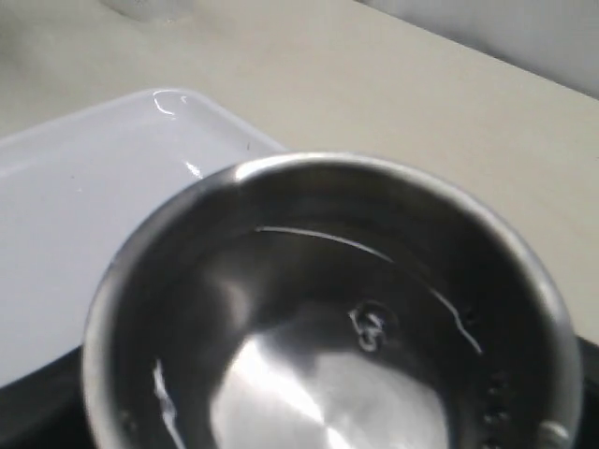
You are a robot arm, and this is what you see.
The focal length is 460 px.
(1) I wonder if the spot at <428, 80> is further away from the camera than the spot at <85, 254>. (Y/N)
Solution: Y.
(2) Could you check if the spot at <181, 75> is closer to the camera than 200 millimeters? (Y/N)
Solution: N.
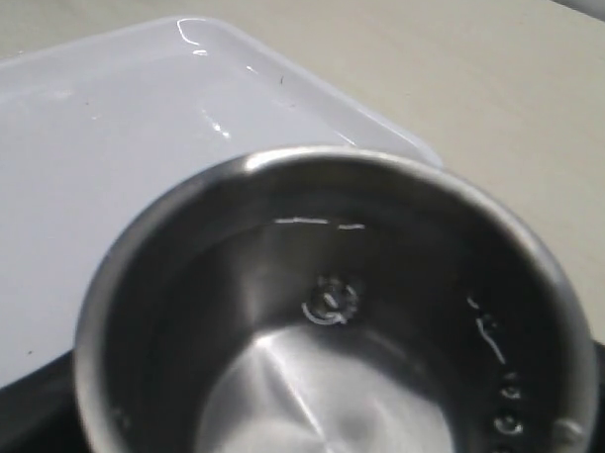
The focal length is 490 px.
(3) I wonder if the spot at <273, 226> is further away from the camera than the spot at <417, 101>. (Y/N)
Solution: N.
(4) Could you check if the cup seen at <311, 159> is closer to the camera than 210 millimeters? (Y/N)
Solution: Y.
